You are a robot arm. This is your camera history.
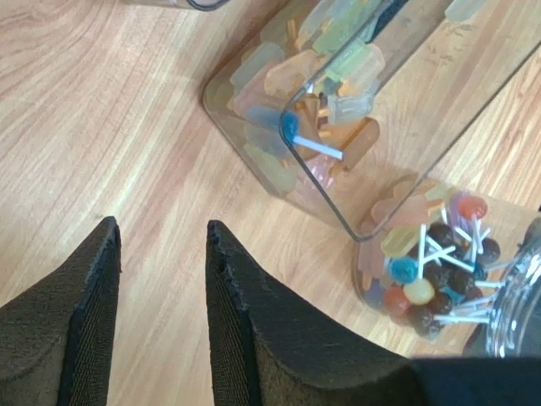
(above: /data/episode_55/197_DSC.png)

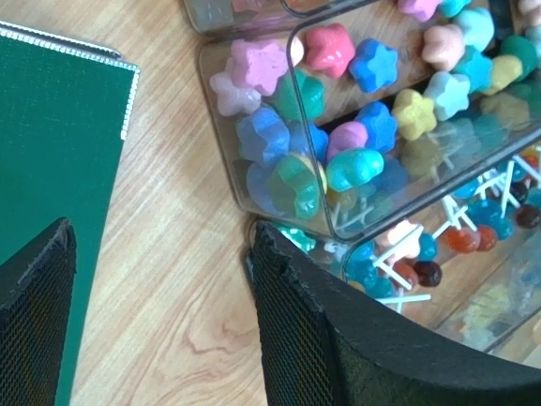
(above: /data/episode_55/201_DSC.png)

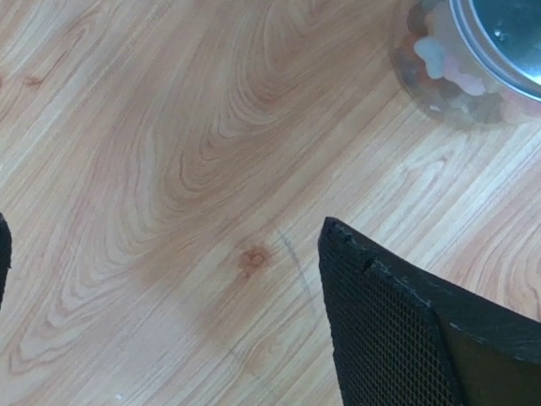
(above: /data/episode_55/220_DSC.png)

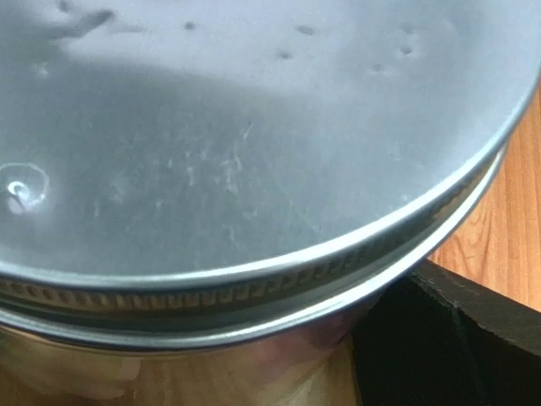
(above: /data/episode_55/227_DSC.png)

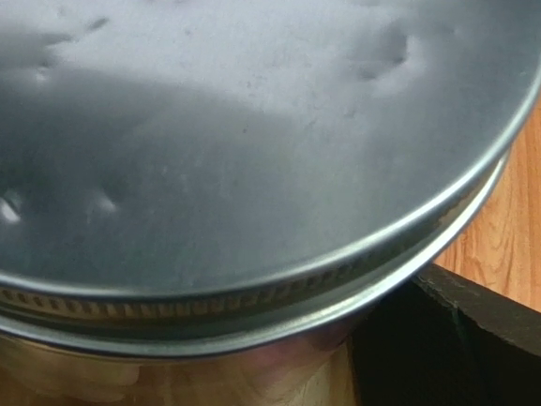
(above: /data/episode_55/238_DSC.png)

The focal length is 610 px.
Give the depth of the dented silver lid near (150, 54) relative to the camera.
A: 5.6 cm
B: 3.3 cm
A
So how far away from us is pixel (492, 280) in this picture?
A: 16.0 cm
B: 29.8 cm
A
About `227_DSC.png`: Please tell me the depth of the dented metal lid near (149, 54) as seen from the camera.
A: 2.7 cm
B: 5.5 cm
B
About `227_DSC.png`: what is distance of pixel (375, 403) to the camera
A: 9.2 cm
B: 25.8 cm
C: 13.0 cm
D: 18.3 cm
C
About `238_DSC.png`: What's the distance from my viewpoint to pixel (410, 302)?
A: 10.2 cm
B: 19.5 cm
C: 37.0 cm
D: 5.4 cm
A
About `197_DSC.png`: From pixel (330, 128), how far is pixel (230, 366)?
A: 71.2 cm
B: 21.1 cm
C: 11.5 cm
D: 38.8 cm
B
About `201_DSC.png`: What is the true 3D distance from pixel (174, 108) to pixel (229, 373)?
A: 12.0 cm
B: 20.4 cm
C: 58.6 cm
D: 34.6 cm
A
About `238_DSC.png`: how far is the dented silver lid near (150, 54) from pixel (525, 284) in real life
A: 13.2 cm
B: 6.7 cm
A
